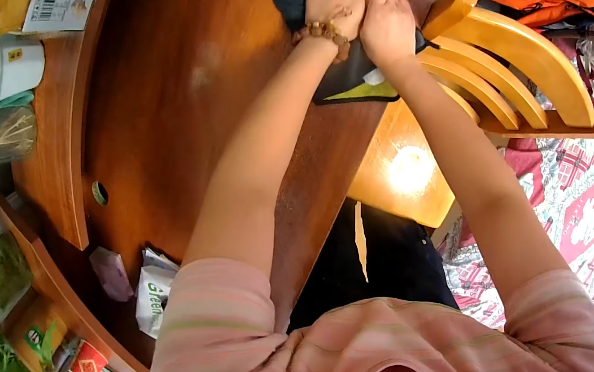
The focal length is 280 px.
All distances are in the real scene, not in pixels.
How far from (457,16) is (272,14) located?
26.5 cm

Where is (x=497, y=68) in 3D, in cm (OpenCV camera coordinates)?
(38.8, -23.3, 40.2)

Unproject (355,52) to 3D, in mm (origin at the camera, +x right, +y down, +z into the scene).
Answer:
(80, -193, 363)

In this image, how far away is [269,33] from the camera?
0.373 m

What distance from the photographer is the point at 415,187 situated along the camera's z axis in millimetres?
777

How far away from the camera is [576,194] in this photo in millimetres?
621

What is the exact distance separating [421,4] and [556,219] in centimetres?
93.8

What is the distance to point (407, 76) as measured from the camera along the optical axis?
31.5cm

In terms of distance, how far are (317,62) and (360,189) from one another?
1.729 ft

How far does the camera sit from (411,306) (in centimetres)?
25.3

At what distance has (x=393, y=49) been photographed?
317mm

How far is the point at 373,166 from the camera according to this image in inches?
30.27

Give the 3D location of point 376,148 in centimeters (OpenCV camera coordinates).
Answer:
(22.3, -10.7, 75.1)

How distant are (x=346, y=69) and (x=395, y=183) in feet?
1.612

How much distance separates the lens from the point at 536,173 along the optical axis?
25.63 inches

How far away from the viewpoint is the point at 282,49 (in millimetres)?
379

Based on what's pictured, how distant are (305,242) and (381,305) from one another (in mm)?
253
